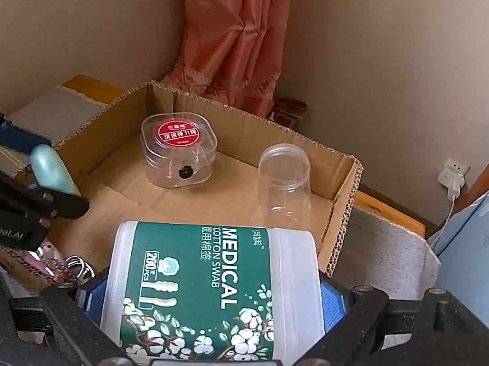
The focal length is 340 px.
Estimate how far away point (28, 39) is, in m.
0.42
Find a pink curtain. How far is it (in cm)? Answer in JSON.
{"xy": [241, 14], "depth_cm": 63.6}
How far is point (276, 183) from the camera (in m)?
0.33
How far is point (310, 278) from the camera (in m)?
0.11
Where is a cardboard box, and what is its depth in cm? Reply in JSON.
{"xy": [344, 207], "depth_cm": 27.0}
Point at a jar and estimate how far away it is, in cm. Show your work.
Position in the image: (283, 176)
Opposite edges: (258, 188), (310, 187)
Span in pixels = sqrt((310 - 258)**2 + (188 - 187)**2) = 52 px
Real span ~ 5.4 cm
Depth = focal length * real span / span in pixels = 340 * 5.4 / 52 = 35.3 cm
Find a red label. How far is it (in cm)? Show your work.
Position in the image: (178, 133)
Opposite edges: (155, 133), (199, 133)
Span in pixels = 199 - 155 = 44 px
Real span ~ 4.4 cm
Depth = focal length * real span / span in pixels = 340 * 4.4 / 44 = 34.0 cm
